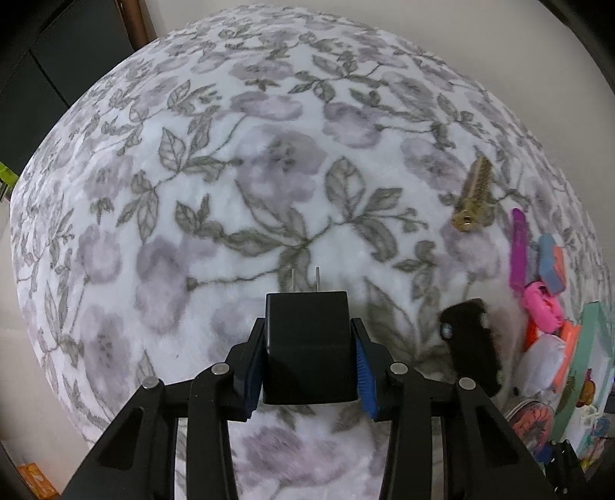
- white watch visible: Nope
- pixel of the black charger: (309, 346)
